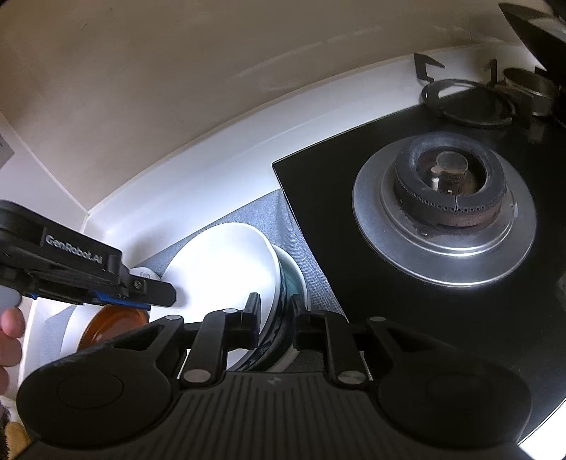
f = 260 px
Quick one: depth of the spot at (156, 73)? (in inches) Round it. 12 in.
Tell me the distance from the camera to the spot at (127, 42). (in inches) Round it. 10 in.
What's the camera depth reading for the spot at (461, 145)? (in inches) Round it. 8 in.
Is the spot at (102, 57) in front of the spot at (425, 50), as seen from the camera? Yes.
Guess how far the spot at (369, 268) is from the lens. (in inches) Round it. 8 in.
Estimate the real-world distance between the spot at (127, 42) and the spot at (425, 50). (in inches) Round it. 20 in.
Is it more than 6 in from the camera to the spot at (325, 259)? Yes.
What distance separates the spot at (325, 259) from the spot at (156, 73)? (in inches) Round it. 14 in.
